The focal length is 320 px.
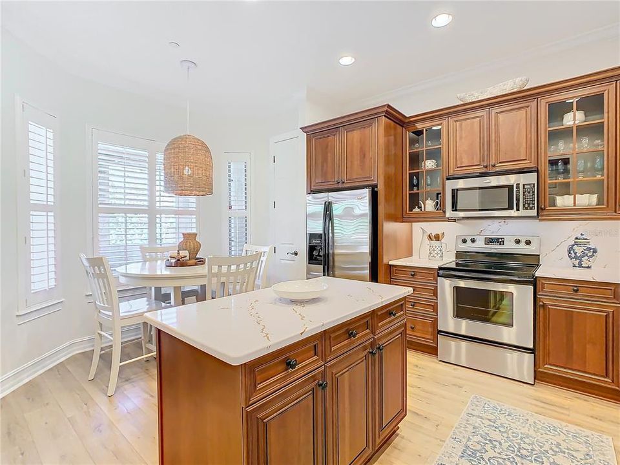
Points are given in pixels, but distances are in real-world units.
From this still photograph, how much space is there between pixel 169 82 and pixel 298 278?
2726mm

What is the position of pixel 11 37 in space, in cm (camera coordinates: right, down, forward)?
(-249, -163, 263)

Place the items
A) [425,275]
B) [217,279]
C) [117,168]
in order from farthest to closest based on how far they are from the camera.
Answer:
[117,168] > [425,275] > [217,279]

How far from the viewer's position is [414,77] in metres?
3.50

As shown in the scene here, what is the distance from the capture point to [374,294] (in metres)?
1.77

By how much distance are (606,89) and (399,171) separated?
1740 millimetres

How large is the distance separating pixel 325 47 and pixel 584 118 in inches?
88.7

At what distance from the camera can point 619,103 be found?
7.98 feet

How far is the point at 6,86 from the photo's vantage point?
2576mm

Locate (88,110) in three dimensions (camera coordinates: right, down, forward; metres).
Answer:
(-2.43, -1.34, 3.47)

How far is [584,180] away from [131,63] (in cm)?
424

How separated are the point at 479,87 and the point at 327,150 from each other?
67.3 inches

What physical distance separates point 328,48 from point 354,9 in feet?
1.82

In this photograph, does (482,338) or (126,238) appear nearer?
(482,338)

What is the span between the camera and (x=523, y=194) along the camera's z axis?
2.78 meters

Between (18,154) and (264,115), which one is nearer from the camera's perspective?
(18,154)

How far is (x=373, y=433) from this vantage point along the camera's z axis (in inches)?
63.9

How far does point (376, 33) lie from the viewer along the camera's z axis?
2.67m

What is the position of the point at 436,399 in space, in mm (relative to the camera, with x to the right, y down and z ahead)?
(948, 1247, 2359)

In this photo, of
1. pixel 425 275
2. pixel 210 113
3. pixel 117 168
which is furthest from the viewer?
pixel 210 113

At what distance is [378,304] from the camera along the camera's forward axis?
1.62 meters

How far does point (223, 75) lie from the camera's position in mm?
3406

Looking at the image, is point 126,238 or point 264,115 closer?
point 126,238
